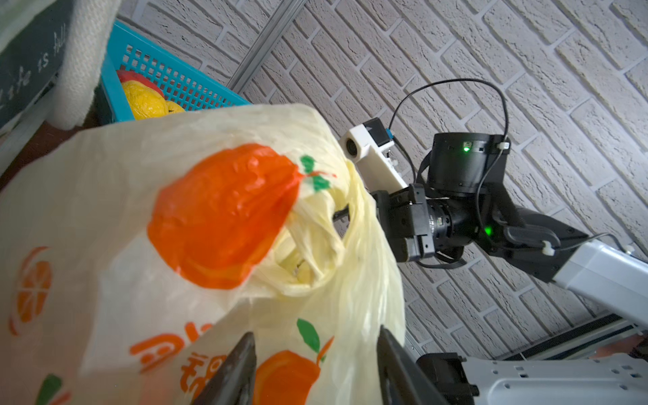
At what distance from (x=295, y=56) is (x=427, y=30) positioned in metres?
0.34

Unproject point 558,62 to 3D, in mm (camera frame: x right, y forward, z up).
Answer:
(486, 462, 282)

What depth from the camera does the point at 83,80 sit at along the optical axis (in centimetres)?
13.9

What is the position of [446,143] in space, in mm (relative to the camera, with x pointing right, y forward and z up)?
(145, 257, 71)

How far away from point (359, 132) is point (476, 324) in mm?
629

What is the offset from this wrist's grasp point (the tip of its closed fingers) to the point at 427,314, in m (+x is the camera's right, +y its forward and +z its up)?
(0.307, 0.547, -0.220)

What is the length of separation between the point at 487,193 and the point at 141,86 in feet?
1.40

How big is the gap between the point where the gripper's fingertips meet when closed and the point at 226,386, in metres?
0.04

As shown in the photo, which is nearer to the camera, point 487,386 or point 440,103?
point 487,386

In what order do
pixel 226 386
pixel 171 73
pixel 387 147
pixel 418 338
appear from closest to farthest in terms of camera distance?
pixel 226 386 → pixel 387 147 → pixel 171 73 → pixel 418 338

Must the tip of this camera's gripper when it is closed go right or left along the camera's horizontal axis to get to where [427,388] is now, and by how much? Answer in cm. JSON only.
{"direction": "right", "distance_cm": 3.2}

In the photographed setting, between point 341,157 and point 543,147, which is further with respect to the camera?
point 543,147

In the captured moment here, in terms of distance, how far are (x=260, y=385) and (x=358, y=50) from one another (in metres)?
0.68

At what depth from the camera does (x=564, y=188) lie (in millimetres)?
496

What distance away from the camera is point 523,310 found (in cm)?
56.0

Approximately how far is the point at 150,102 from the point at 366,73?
0.50 metres

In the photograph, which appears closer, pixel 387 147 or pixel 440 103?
pixel 387 147

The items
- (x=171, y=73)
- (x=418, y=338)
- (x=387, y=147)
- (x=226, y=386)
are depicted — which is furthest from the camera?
(x=418, y=338)

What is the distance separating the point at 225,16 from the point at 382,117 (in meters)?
0.44

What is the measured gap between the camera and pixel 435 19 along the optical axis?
521 mm

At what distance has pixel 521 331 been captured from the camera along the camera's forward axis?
0.57 meters

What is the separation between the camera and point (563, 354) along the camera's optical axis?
0.53 m

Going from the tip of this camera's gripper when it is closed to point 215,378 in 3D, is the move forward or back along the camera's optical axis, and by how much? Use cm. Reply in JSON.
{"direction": "back", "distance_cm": 2.5}

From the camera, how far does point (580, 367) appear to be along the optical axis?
0.28m

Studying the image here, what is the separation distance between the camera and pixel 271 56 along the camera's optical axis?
668 millimetres

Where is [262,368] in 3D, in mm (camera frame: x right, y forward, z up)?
(-23, 95, -61)

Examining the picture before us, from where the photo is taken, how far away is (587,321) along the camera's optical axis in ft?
1.71
